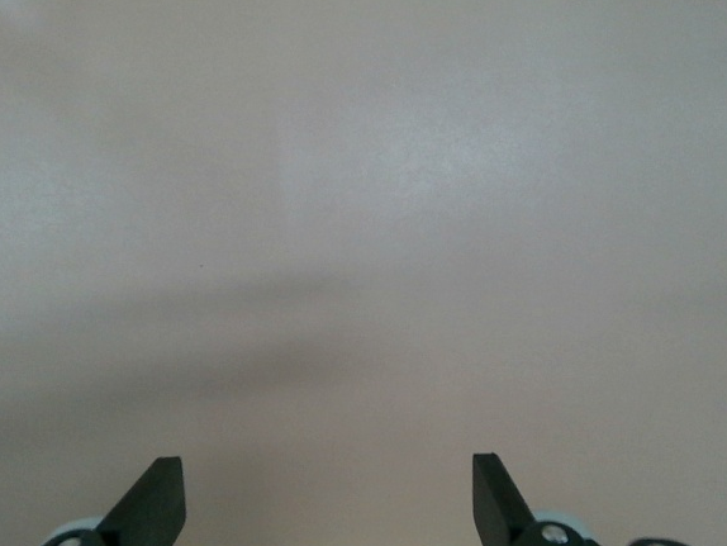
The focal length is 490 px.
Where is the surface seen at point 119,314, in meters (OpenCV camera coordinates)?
(-0.312, 0.054, 0.622)

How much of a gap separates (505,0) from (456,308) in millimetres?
371

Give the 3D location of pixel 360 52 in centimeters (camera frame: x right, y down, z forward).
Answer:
(-0.4, -26.1, 58.3)

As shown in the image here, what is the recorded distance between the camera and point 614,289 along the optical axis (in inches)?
24.36

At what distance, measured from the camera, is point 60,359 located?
2.059 feet

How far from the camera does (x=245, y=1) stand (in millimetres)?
577

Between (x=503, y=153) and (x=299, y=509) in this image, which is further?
(x=299, y=509)

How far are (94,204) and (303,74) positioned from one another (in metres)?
0.304

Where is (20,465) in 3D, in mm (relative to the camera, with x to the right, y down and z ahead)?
(-458, 258, 644)

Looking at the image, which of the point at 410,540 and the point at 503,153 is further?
the point at 410,540

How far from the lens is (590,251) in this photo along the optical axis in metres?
0.613

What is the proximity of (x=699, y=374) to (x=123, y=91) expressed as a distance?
809mm

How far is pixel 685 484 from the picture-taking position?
0.651m

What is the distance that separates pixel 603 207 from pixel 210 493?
0.632 meters

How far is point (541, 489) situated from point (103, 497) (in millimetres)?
593

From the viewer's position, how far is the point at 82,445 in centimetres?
64.2

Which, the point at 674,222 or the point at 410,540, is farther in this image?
the point at 410,540

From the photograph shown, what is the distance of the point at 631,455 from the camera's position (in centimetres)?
64.6

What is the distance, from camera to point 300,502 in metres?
0.654

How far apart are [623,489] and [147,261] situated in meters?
0.696

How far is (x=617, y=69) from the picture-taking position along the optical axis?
585 mm
